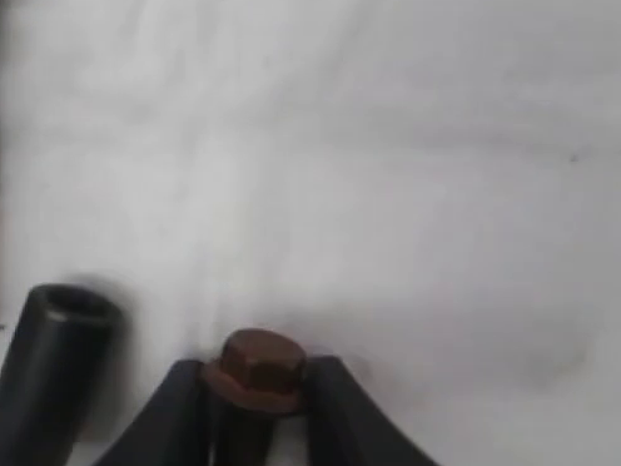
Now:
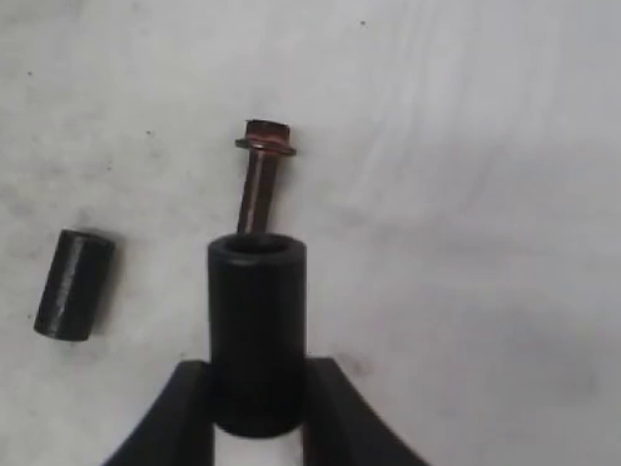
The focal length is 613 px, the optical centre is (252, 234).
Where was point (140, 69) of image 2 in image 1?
out of view
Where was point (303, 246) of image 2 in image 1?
moved
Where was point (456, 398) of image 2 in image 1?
hidden
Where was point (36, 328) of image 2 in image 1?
out of view
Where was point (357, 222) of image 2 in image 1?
[140, 114]
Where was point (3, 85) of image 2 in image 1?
out of view
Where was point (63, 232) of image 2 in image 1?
out of view
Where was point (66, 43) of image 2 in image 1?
out of view
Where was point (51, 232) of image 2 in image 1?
out of view
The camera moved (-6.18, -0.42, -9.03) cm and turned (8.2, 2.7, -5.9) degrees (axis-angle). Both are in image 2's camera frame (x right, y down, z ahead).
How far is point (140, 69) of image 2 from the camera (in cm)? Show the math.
Match in image 1: out of view, so can't triangulate
Estimated depth ≈ 20.9 cm
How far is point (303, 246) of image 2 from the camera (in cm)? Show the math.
Match in image 1: it moved, so can't triangulate
Estimated depth ≈ 11.6 cm
